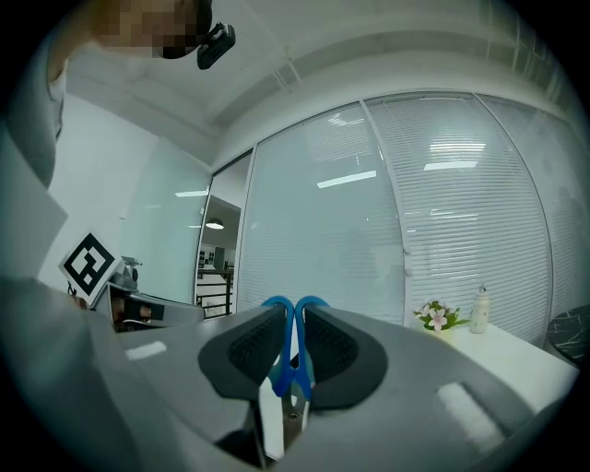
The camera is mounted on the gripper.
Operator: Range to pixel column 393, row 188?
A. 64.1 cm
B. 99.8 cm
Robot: A.
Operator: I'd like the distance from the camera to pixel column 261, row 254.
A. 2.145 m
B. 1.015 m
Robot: B.
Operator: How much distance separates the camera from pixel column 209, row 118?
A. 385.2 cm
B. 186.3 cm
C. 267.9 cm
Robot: B.
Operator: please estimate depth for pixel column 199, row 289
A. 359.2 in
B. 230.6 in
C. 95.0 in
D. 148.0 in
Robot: C.
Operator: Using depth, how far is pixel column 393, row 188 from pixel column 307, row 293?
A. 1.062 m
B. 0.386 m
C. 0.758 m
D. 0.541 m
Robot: C.
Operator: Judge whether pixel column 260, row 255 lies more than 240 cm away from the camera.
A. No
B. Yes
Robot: A.
